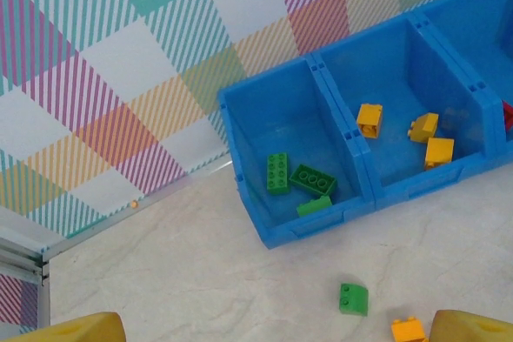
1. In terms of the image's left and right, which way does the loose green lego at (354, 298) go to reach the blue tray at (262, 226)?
left
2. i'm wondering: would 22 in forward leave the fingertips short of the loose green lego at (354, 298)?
No.
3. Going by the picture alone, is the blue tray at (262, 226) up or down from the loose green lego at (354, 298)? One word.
up
